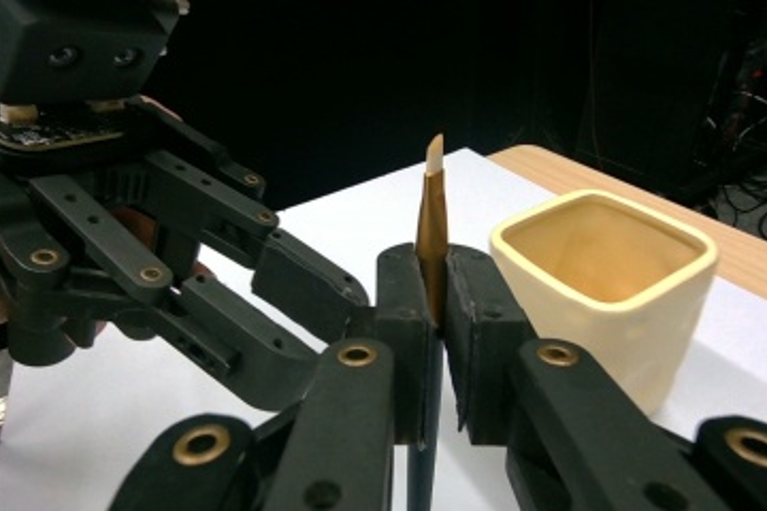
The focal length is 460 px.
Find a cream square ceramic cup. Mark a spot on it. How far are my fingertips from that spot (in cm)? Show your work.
Where the fingertips would meet: at (427, 281), depth ≈ 11.2 cm
Cream square ceramic cup: at (606, 267), depth ≈ 26.8 cm
Ahead = object depth − fingertip depth = 26.8 − 11.2 = 15.6 cm
Right of the fingertips ≈ 11.6 cm
Down from the fingertips ≈ 0.1 cm
Distance = √(ahead² + right² + down²) = √(15.6² + 11.6² + 0.1²) = 19.4 cm
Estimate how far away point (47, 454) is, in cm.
28.7
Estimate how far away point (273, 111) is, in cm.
100.5
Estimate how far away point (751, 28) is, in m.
1.39
